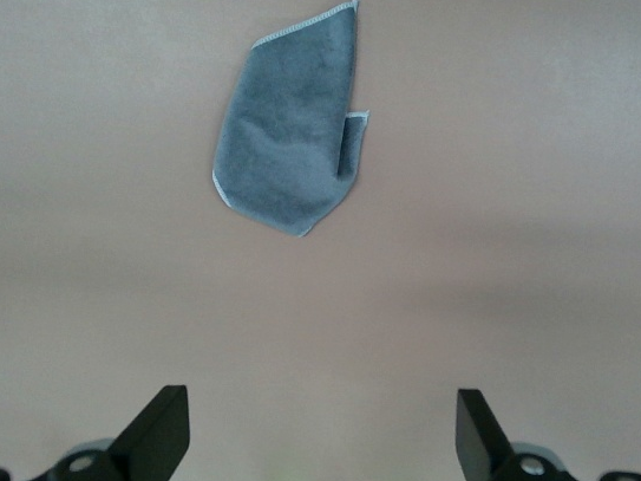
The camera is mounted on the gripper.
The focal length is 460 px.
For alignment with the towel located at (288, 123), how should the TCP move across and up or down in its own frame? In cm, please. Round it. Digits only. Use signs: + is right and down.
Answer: -7, -14
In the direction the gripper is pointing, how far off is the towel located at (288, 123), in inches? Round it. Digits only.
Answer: 16
